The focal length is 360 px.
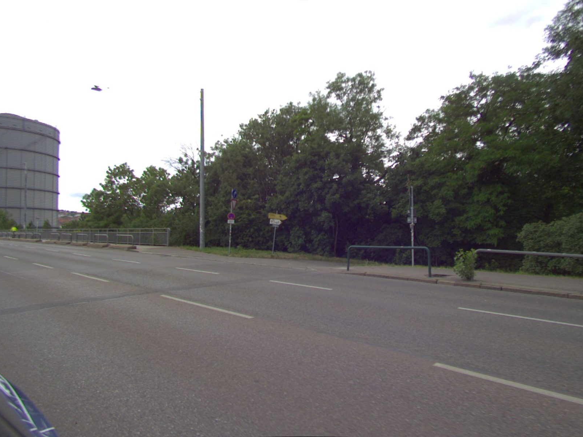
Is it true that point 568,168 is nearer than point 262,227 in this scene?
Yes

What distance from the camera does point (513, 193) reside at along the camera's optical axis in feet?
70.0

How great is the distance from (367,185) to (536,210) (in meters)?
10.6

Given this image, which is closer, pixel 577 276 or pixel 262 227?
pixel 577 276

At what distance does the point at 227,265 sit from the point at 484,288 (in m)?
10.2

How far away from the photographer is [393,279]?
11.0 metres

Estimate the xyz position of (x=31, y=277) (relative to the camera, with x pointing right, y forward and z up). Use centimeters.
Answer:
(-798, 1152, -176)

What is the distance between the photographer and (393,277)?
11.0 m

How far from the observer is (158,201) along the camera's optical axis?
3377 centimetres

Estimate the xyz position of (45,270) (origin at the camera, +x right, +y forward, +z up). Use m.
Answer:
(-8.85, 13.47, -1.83)

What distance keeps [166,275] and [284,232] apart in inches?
663

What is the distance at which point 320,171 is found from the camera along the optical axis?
81.5 feet

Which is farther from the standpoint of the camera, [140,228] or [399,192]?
[140,228]

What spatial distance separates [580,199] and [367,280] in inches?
610

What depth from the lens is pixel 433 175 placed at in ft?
73.5

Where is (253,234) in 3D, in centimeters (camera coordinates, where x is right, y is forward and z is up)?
(-288, 2757, -116)

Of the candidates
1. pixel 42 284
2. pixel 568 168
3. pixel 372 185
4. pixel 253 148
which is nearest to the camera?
pixel 42 284

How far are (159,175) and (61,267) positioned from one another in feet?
86.7

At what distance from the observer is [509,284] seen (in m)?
9.17

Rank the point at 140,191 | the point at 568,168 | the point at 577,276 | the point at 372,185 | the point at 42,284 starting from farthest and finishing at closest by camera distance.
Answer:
the point at 140,191 > the point at 372,185 > the point at 568,168 > the point at 577,276 > the point at 42,284

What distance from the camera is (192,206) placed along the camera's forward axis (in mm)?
34397

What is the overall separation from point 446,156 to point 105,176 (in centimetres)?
3399

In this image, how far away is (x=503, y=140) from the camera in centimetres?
1923
